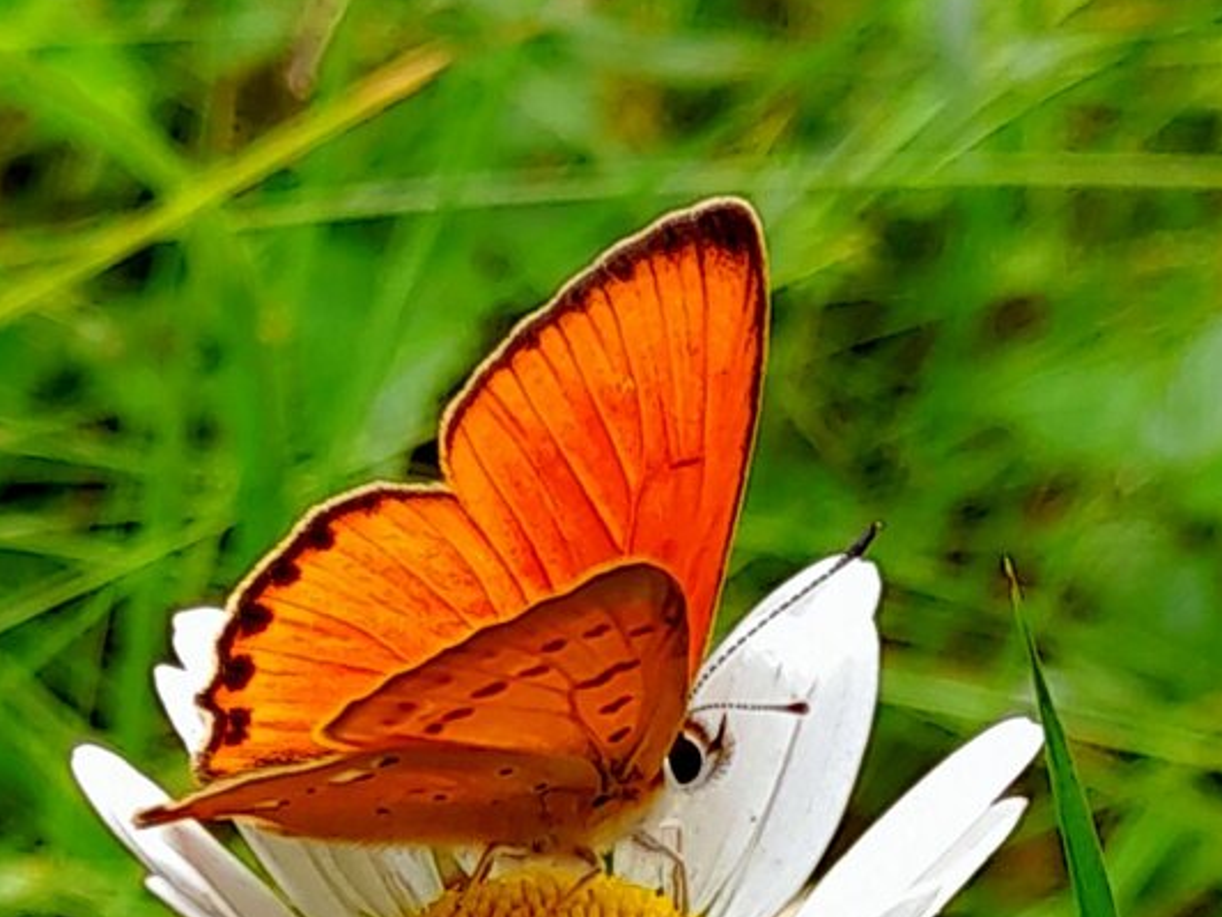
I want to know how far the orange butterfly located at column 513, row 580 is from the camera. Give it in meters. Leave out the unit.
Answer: 0.141
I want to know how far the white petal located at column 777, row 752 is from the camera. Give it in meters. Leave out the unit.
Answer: 0.164
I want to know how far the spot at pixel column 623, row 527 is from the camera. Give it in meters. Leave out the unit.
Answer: 0.141
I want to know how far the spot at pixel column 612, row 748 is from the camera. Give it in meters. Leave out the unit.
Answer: 0.145
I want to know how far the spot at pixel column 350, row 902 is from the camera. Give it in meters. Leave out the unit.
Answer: 0.154
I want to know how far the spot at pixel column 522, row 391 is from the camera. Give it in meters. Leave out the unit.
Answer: 0.138
